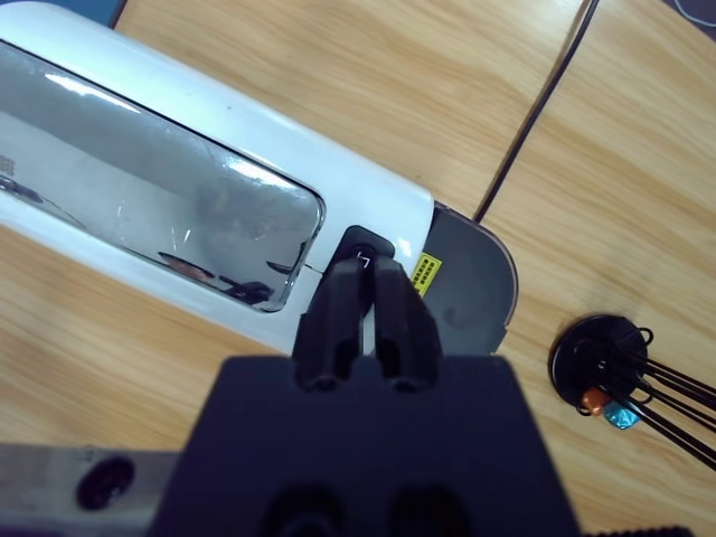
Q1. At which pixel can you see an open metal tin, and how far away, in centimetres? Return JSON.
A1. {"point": null, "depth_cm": null}

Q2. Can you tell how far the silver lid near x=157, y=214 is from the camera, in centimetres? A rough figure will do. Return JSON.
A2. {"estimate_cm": 12}

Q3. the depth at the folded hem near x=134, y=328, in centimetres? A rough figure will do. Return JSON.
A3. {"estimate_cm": null}

